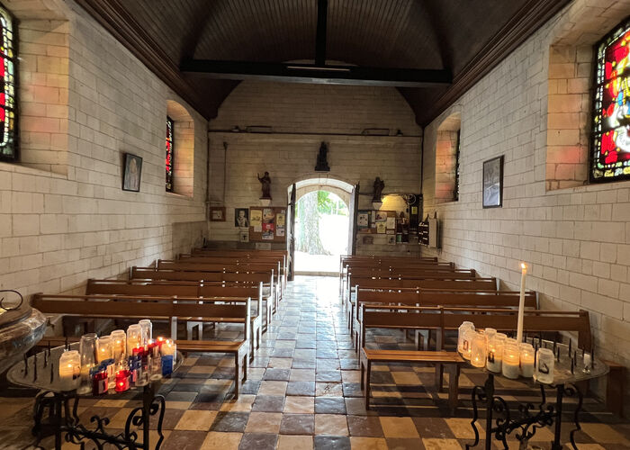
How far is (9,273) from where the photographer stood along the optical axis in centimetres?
340

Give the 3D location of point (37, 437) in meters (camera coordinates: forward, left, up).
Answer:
(2.57, 1.87, -1.43)

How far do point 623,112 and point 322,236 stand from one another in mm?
13983

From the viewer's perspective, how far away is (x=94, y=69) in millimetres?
4590

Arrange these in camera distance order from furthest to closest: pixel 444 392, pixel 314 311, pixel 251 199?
pixel 251 199, pixel 314 311, pixel 444 392

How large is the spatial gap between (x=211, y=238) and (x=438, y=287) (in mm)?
6433

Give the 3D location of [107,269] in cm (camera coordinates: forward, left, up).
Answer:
(499, 271, -58)

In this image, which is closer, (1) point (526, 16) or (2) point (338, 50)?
(1) point (526, 16)

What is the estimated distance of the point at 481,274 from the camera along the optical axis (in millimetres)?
5926

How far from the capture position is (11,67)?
154 inches

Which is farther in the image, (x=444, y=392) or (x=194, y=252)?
(x=194, y=252)

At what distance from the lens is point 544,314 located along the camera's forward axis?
12.6 feet

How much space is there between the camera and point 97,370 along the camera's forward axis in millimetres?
1962

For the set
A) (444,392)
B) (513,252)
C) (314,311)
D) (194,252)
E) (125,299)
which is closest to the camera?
(444,392)

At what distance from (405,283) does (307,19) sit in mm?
5733

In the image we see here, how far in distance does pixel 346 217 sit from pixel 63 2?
14.4 metres

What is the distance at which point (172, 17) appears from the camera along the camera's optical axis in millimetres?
5750

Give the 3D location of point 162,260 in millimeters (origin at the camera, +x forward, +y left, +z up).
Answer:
(6699, 2677, -624)

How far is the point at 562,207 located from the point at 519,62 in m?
2.13

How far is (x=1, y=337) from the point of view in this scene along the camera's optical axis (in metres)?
1.71

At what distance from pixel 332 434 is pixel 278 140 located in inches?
315

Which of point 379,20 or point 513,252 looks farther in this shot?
point 379,20

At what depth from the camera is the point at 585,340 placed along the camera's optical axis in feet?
11.5
